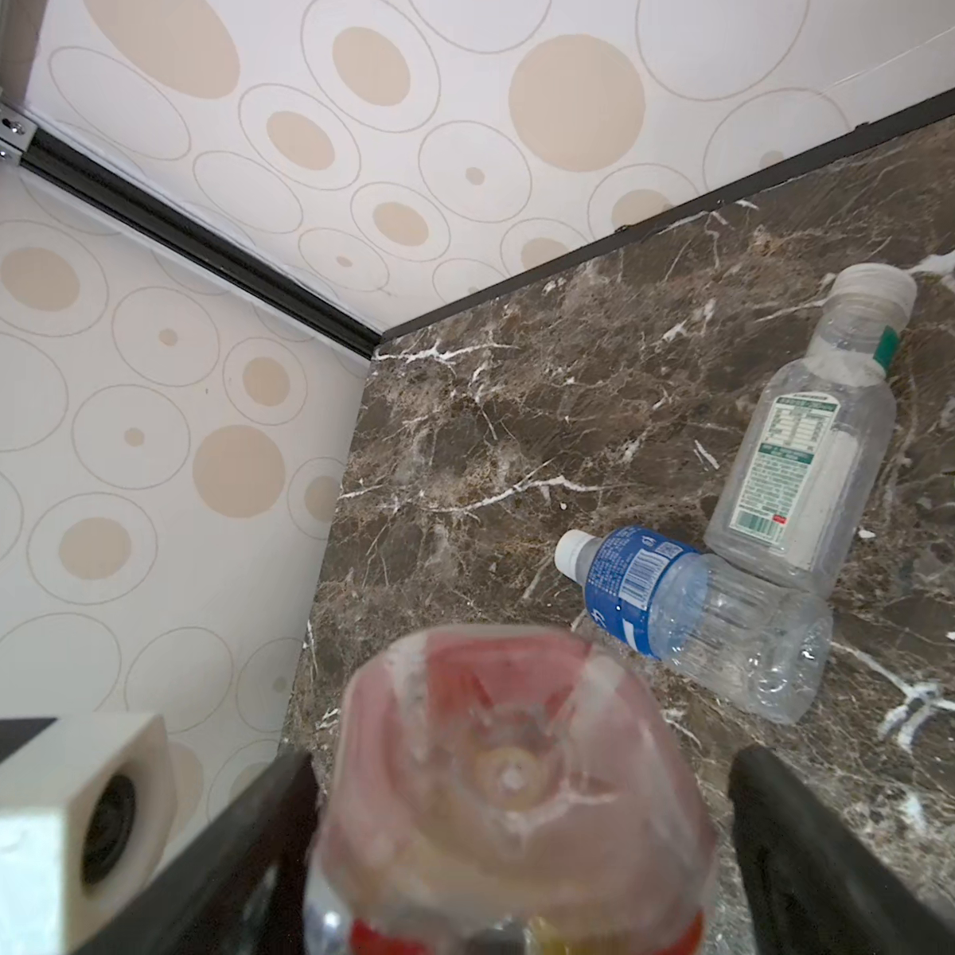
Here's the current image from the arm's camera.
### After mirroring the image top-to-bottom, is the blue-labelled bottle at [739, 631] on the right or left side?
right

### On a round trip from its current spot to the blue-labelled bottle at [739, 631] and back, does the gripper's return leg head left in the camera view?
yes

